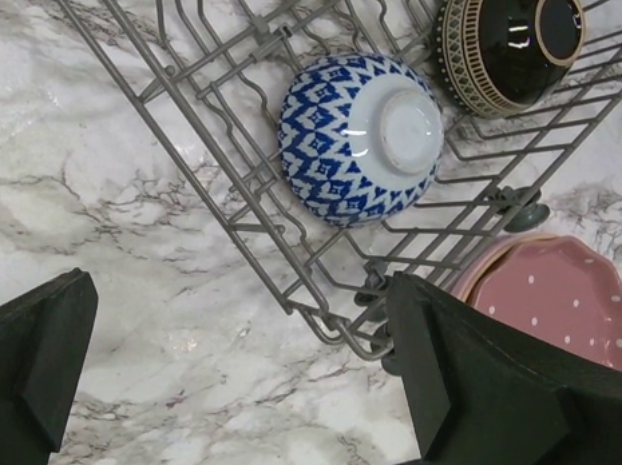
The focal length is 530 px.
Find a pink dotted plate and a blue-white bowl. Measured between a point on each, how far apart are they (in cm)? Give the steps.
Pink dotted plate: at (555, 290), depth ≈ 42.1 cm
Blue-white bowl: at (361, 132), depth ≈ 29.8 cm
Offset in the image plane ≈ 21.0 cm
Depth offset = 42.1 - 29.8 = 12.3 cm
Total distance = √(offset in the image plane² + depth offset²) = √(21.0² + 12.3²) = 24.3 cm
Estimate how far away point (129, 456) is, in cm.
31.2
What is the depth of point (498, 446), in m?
0.083
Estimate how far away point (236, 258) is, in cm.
33.6
